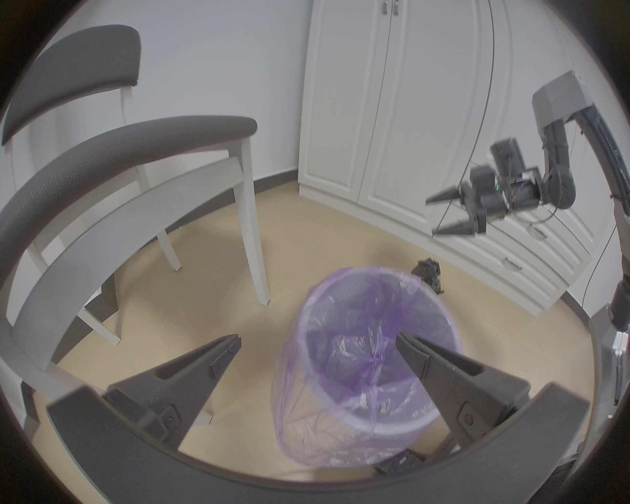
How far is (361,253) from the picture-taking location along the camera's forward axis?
674 millimetres

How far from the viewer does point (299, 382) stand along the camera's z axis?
145 millimetres

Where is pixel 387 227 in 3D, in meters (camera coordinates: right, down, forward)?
(0.363, -0.125, 0.807)

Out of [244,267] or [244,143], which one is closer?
[244,143]

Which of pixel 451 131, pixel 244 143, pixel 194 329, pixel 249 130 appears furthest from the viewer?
pixel 451 131

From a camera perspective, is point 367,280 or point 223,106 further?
point 223,106

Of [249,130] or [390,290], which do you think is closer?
[249,130]

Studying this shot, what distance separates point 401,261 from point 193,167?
1.017 m

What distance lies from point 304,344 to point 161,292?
557mm

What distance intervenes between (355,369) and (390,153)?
29.64 inches

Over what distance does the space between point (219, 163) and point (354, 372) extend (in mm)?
357

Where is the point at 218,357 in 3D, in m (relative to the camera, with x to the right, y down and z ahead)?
(-0.046, 0.050, 0.066)

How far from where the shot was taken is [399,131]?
540 millimetres

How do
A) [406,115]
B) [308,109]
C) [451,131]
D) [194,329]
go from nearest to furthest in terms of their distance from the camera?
[194,329], [451,131], [406,115], [308,109]

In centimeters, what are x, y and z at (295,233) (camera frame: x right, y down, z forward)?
(-8.3, -8.6, 73.5)

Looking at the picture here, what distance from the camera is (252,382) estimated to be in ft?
0.999

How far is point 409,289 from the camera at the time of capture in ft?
0.804

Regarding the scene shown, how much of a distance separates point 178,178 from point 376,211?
795 millimetres

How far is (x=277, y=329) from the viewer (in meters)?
0.410

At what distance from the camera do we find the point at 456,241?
1.989 feet

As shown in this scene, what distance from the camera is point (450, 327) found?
0.191 metres

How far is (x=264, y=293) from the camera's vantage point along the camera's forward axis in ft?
1.390

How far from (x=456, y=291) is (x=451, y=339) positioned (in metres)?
0.542
